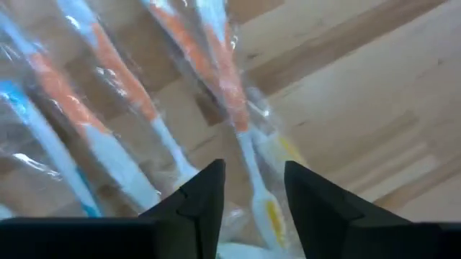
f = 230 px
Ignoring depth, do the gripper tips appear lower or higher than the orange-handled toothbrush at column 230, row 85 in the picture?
The gripper tips are lower in the picture.
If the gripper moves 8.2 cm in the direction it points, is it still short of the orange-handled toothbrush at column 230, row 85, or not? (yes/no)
no
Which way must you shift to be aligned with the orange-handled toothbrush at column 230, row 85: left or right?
Going by the photo, left.
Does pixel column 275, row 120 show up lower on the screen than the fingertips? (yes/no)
No.
